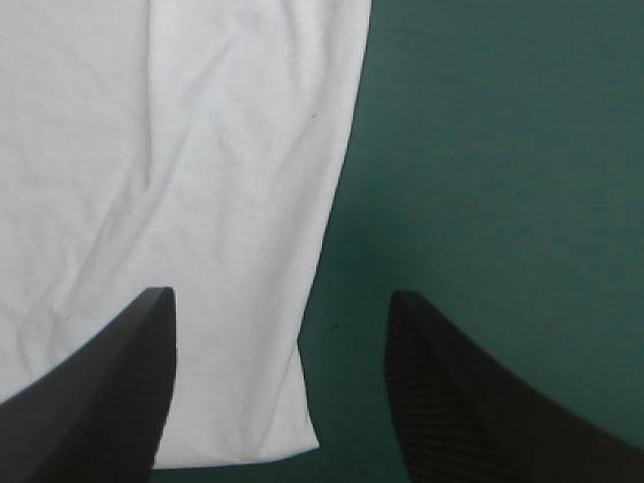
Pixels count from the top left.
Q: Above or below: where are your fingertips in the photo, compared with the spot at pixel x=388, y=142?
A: below
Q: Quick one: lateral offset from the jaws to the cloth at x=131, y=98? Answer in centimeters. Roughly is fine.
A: 8cm left
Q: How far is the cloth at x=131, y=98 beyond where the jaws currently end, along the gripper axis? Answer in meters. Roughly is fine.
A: 0.20m
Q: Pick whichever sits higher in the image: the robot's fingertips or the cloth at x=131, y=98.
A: the cloth at x=131, y=98
